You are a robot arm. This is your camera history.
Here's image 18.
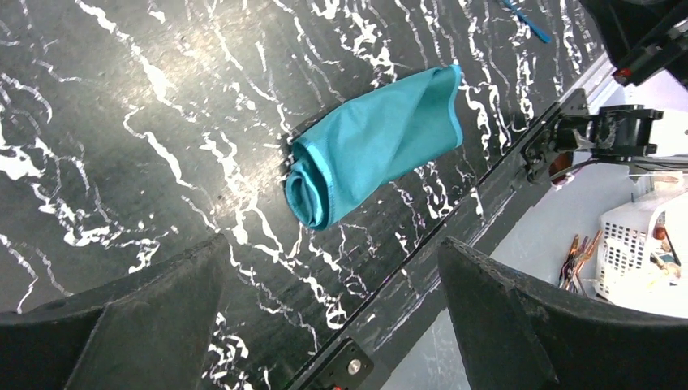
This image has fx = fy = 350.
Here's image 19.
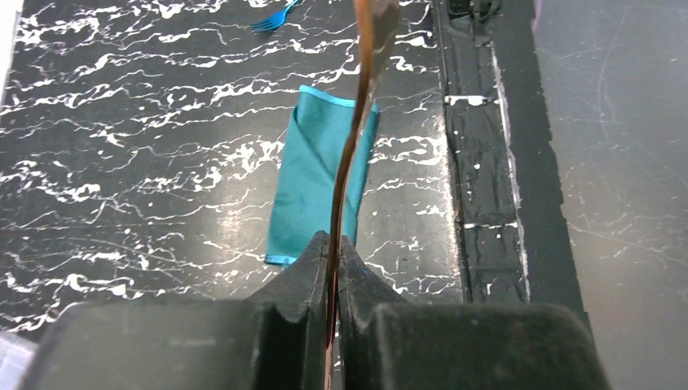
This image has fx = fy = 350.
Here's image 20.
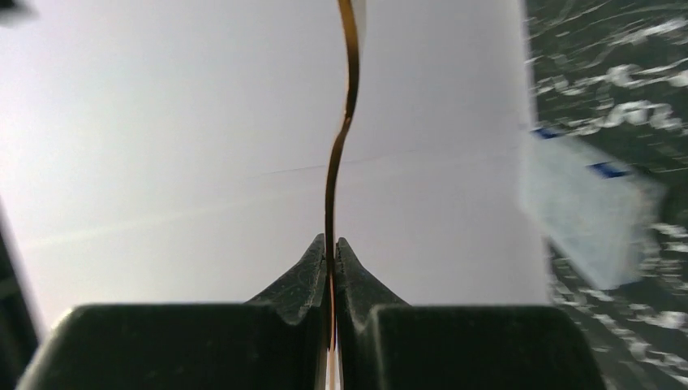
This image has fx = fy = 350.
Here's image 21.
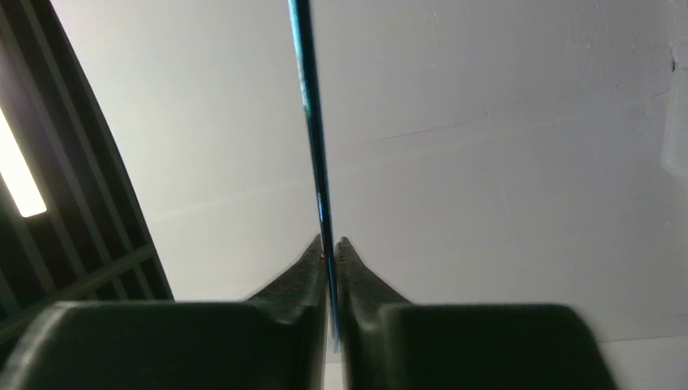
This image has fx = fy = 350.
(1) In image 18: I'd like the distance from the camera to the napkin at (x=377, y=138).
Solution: 403 mm.
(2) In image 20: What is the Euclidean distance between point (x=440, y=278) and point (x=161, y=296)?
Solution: 494 mm or so.
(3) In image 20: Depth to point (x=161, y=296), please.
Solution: Around 612 mm.
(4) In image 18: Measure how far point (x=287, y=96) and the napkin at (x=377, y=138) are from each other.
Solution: roughly 112 mm
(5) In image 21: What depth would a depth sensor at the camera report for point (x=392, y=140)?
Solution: The depth is 560 mm.
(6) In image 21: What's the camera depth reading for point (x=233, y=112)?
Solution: Maybe 591 mm.
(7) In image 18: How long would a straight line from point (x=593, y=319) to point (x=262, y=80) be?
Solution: That's roughly 340 mm.
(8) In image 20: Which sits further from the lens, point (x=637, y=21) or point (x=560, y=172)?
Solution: Point (x=560, y=172) sits farther back.
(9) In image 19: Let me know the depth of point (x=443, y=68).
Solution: It's roughly 480 mm from the lens.
